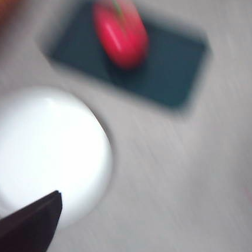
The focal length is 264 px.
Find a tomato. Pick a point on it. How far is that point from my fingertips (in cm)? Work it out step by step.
Where the fingertips would meet: pixel (161, 198), depth: about 12.3 cm
Tomato: pixel (122, 31), depth: about 40.4 cm
Forward = object depth - fingertip depth = 40.4 - 12.3 = 28.1 cm
Right of the fingertips: about -5.7 cm
Down from the fingertips: about -18.7 cm
Straight-line distance = sqrt(forward^2 + right^2 + down^2) = sqrt(28.1^2 + (-5.7)^2 + (-18.7)^2) = 34.2 cm
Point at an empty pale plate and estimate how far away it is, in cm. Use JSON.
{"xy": [43, 154], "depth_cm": 40.1}
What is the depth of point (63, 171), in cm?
39.6
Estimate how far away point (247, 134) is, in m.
0.445
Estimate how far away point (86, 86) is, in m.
0.448
